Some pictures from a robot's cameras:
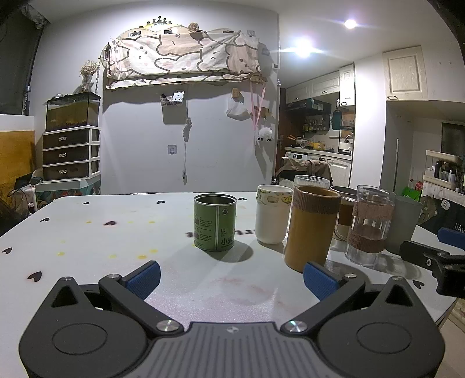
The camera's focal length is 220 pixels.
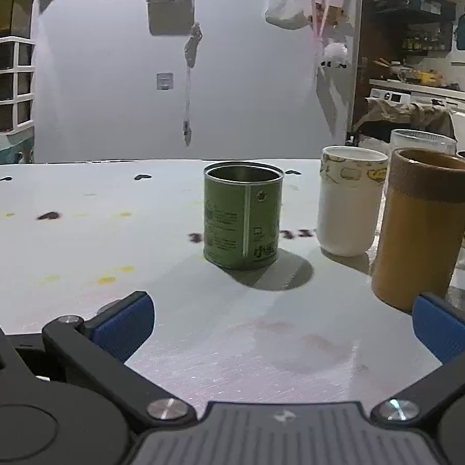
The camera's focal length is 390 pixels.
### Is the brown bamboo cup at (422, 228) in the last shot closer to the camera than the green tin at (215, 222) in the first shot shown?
Yes.

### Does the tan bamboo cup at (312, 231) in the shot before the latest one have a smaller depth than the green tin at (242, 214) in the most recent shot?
Yes.

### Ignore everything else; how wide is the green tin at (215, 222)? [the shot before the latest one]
Roughly 2.7 inches.

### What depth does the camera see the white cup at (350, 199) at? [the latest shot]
Roughly 14.0 inches.

